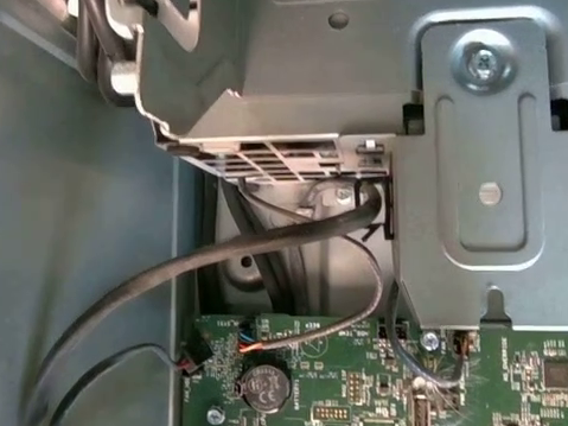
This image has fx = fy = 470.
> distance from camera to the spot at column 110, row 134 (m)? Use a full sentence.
The spot at column 110, row 134 has a depth from the camera of 0.166 m.
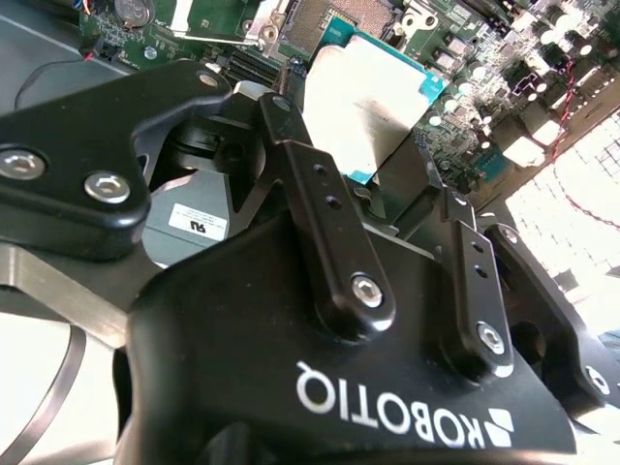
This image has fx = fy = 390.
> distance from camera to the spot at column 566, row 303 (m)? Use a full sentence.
The spot at column 566, row 303 has a depth from the camera of 0.096 m.
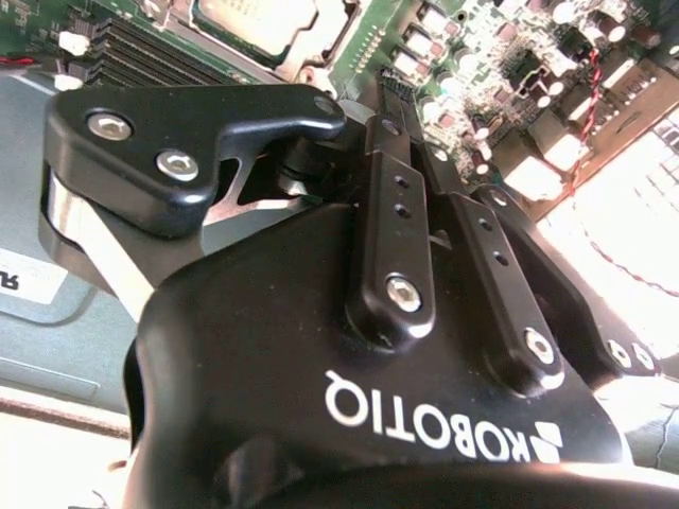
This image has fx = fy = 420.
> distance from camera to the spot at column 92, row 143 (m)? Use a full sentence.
The spot at column 92, row 143 has a depth from the camera of 0.066 m.
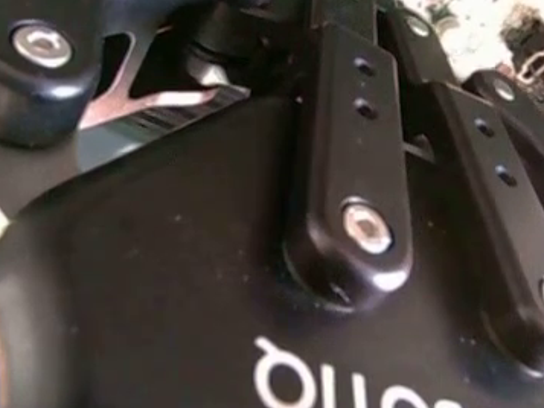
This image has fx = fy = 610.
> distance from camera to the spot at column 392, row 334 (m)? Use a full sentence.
The spot at column 392, row 334 has a depth from the camera of 0.064 m.
